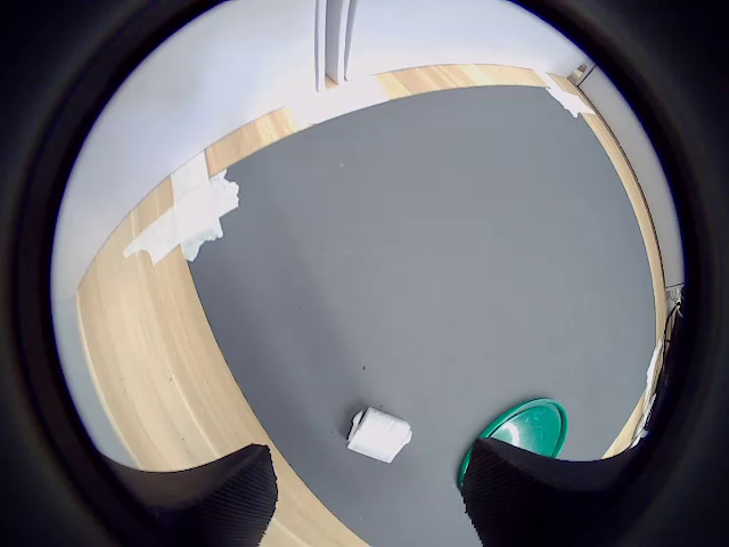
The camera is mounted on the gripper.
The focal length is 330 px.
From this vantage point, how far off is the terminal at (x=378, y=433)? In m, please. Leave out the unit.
0.142

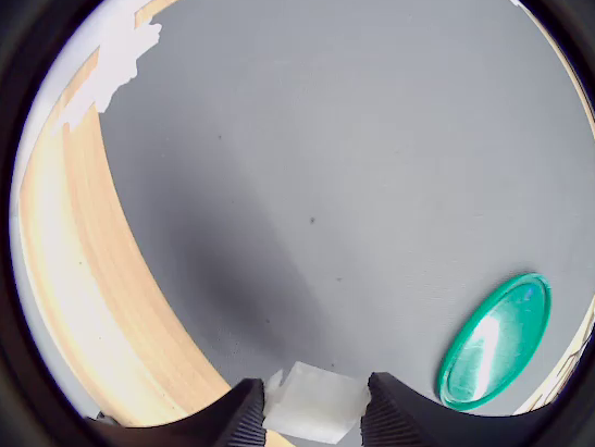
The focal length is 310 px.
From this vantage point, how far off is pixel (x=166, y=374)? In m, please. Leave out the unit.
0.113

